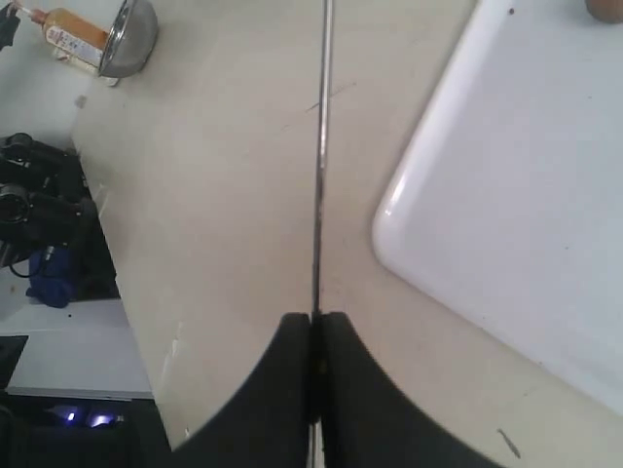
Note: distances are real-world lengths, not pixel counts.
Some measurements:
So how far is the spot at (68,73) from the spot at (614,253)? 2243 mm
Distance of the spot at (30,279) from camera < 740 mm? no
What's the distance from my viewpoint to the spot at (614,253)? 199 mm
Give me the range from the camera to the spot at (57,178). 1558 mm
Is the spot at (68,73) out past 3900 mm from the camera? no
